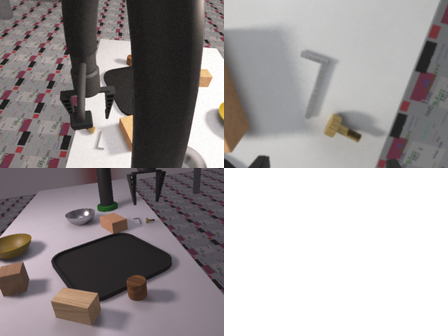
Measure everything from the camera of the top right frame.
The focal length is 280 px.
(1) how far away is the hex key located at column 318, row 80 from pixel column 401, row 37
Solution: 0.073 meters
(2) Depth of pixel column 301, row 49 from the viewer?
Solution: 0.217 meters
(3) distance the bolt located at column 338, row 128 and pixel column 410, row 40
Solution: 0.091 meters
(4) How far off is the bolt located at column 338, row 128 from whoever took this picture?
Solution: 0.229 meters
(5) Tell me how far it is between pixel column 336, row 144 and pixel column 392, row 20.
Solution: 0.122 meters
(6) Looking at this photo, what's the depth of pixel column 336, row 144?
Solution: 0.252 meters
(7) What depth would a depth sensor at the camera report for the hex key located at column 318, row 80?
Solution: 0.222 meters
